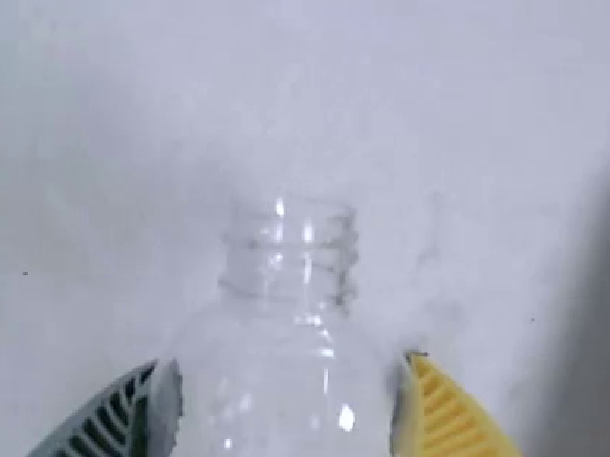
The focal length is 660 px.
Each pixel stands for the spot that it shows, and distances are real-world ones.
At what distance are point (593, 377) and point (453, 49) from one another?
4.54 inches

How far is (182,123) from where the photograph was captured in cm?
20.6

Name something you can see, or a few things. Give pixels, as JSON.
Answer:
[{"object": "clear bottle", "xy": [291, 254]}]

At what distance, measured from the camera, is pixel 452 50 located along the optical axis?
232 mm

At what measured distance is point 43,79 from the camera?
0.200 meters

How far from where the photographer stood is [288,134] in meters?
0.212

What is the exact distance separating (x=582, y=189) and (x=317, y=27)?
102mm

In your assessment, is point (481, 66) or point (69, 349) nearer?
point (69, 349)

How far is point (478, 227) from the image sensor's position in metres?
0.216

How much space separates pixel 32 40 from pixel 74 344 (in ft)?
0.311

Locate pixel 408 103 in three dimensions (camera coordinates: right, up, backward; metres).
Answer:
(0.033, 0.041, -0.223)

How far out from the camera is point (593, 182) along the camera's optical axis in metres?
0.228

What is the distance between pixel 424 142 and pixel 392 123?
0.012 m

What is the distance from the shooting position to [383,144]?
0.217 meters

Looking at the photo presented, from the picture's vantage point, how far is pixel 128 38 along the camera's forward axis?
0.687 feet

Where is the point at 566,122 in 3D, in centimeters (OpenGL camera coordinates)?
(8.7, 3.5, -23.2)
